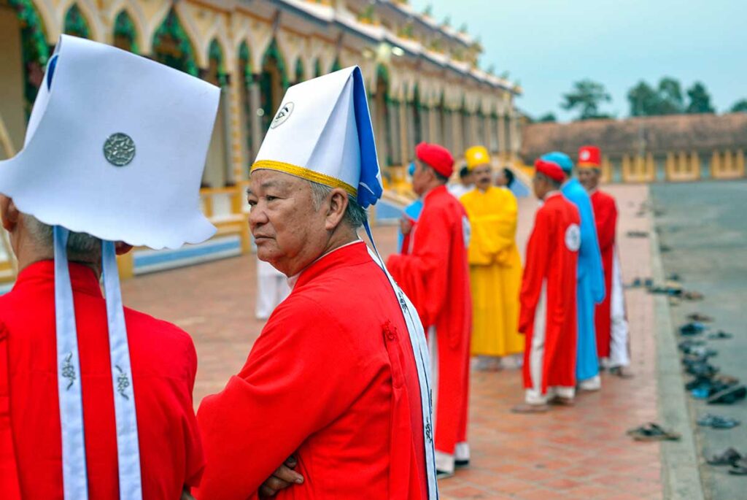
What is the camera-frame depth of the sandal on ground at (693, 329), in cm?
1050.0
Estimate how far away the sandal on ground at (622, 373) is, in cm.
832.0
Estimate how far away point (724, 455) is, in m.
5.90
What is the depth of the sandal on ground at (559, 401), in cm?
723.4
